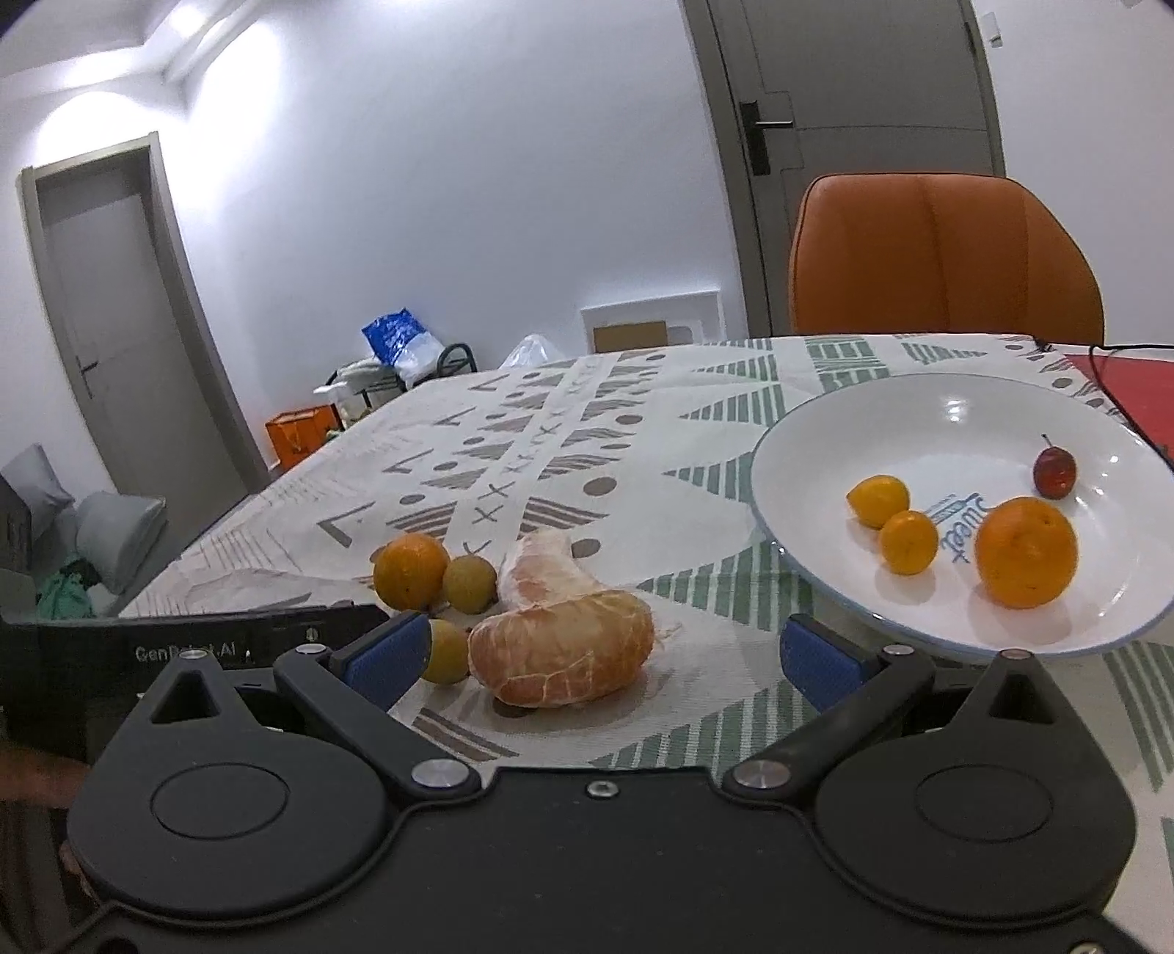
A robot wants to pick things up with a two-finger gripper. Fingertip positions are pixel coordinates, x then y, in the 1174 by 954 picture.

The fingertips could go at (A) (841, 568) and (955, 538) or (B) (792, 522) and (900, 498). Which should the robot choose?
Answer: A

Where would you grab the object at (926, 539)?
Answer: [[867, 569], [943, 550]]

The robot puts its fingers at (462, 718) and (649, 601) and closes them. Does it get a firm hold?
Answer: Yes

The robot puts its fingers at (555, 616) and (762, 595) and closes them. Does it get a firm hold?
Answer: No

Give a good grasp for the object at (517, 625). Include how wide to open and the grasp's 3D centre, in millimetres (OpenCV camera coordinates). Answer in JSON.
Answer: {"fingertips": [[462, 666], [674, 649]], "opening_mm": 82, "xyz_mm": [-15, 64, 194]}

